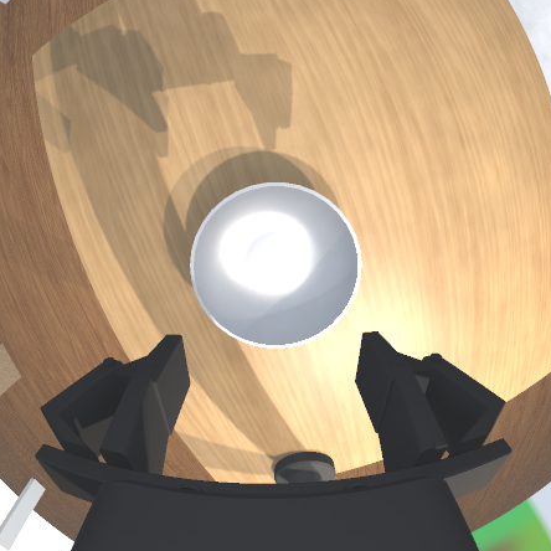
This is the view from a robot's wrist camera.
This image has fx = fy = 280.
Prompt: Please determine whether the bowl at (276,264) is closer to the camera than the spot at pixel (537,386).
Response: yes

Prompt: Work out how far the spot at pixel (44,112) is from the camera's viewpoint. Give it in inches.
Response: about 8 in

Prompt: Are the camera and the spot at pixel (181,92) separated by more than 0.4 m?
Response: no

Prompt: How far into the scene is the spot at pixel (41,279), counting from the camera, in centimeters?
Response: about 94 cm

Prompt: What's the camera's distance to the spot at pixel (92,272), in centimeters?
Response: about 26 cm

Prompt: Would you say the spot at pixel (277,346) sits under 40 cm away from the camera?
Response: yes

